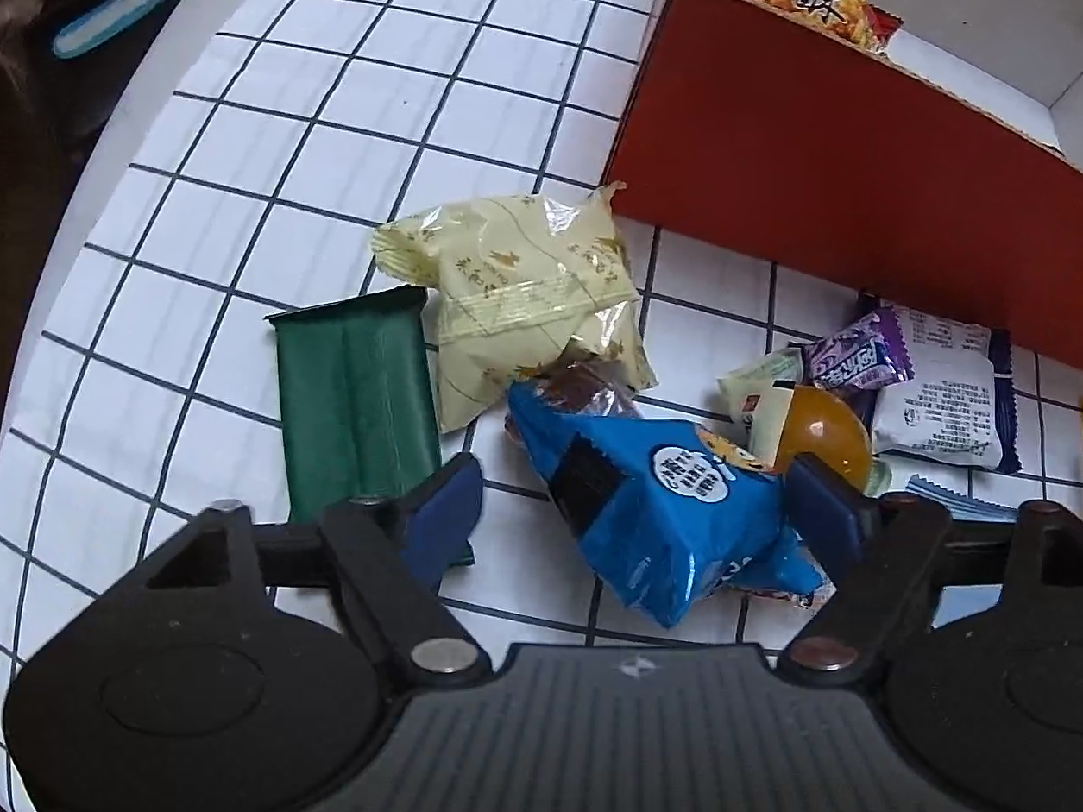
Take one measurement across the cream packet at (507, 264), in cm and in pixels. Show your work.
True size ≈ 5.3 cm
Edge pixels: (492, 196), (533, 376)
Apparent size = √((533 - 492)² + (376 - 196)²) = 185 px
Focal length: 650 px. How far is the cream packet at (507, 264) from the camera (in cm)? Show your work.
Depth = focal length · true size / apparent size = 650 · 5.3 / 185 = 18.6 cm
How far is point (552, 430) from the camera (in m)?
0.14
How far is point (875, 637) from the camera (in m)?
0.06
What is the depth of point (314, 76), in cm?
23.5
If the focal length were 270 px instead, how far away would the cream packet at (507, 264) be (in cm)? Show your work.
Depth = focal length · true size / apparent size = 270 · 5.3 / 185 = 7.7 cm
